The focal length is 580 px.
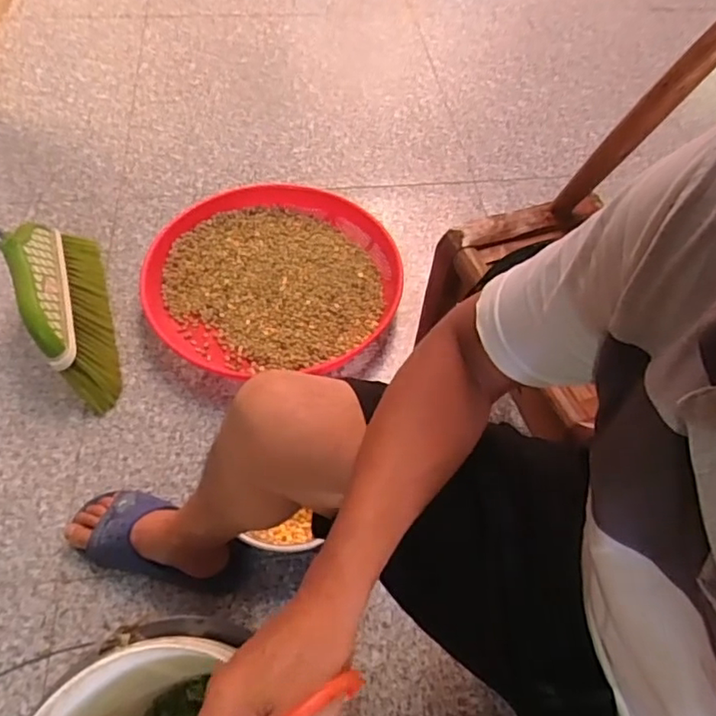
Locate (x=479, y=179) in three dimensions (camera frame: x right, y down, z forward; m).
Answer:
(0.271, -0.398, 1.281)

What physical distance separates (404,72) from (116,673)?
1455 mm

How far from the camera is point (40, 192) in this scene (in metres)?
1.19

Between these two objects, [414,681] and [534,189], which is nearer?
[414,681]

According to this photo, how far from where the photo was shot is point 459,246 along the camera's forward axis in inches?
29.95

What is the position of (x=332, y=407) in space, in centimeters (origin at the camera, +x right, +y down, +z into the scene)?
(-2.1, 4.1, 46.7)

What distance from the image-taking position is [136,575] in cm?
79.5

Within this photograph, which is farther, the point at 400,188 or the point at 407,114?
the point at 407,114

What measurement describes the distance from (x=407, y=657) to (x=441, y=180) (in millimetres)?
947

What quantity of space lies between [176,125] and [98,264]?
18.44 inches

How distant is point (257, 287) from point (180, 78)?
0.72 m

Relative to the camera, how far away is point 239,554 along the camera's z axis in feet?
2.66

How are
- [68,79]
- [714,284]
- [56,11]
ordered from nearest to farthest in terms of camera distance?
1. [714,284]
2. [68,79]
3. [56,11]

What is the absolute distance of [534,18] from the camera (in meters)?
1.64

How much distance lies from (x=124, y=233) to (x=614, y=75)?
1.26 m

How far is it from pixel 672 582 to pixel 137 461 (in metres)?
0.76

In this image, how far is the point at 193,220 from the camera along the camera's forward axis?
1122mm

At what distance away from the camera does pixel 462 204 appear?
123.0 cm

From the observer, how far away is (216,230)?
1.13 meters

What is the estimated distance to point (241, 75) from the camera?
150.7 centimetres

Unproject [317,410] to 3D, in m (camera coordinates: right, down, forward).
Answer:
(-0.033, 0.042, 0.462)

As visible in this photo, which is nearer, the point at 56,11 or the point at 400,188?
the point at 400,188

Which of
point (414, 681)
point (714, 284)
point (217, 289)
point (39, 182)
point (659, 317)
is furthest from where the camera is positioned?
point (39, 182)
